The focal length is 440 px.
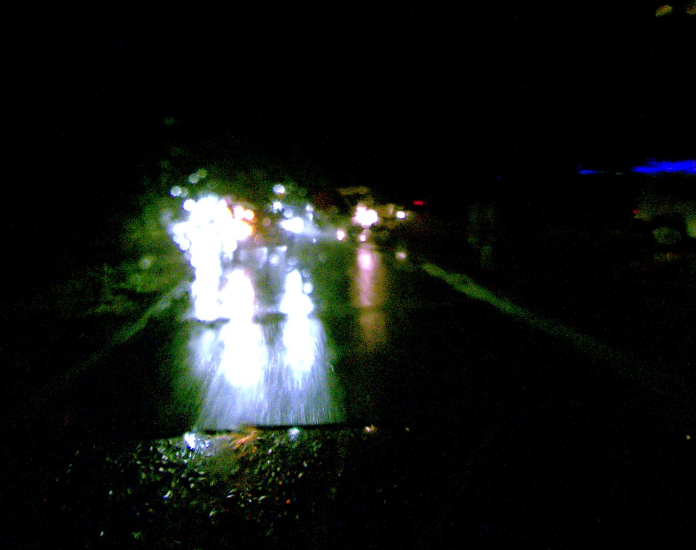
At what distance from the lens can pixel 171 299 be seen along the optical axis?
24.6ft

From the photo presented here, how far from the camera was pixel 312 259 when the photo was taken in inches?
463

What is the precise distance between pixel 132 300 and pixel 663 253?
11.4 metres

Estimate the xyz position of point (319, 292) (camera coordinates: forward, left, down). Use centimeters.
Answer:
(791, 55, 29)

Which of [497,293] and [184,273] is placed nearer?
[497,293]

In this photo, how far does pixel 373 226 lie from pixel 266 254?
5.32m

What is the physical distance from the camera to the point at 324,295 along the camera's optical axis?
748 centimetres

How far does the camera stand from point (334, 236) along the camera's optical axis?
16348 millimetres

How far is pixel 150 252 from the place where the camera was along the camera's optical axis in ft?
45.8

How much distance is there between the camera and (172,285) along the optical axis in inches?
336

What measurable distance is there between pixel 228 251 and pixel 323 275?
240 inches

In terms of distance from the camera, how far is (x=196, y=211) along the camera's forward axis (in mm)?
24129

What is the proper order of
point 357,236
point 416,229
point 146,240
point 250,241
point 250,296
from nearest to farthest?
point 250,296, point 250,241, point 357,236, point 146,240, point 416,229

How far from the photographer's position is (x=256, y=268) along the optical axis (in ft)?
37.8

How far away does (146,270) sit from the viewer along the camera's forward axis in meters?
10.2

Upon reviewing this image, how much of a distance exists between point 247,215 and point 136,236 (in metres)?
8.36

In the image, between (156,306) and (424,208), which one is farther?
(424,208)

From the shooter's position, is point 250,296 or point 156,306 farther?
point 250,296

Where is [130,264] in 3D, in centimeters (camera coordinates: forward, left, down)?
(1180, 587, -30)

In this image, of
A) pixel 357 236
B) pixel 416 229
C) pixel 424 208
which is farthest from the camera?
pixel 424 208

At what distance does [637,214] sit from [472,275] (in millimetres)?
5692

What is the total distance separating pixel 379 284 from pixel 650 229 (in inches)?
282

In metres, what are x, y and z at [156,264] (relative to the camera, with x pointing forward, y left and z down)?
(11.29, 4.95, -0.28)
